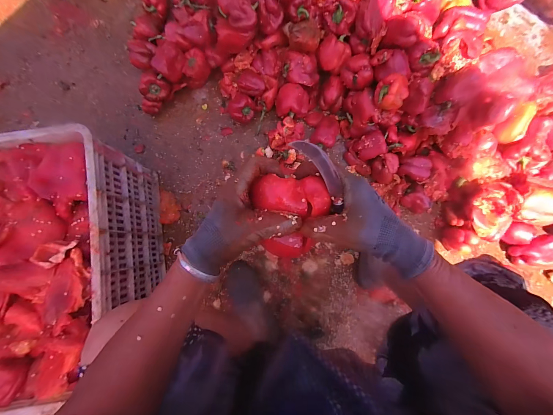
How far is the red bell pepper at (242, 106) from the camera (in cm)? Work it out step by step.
Endpoints: (240, 93), (240, 123)
True size: about 9.5 cm
Size in the image = 123 - 93 = 30 px
Focal length: about 240 px
Distance = focal length * true size / size in the image = 240 * 9.5 / 30 = 76.0 cm
